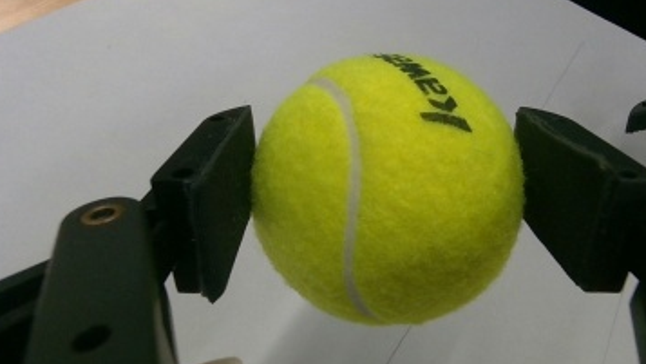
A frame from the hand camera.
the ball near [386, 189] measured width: 55 mm.
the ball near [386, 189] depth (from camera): 64 mm.
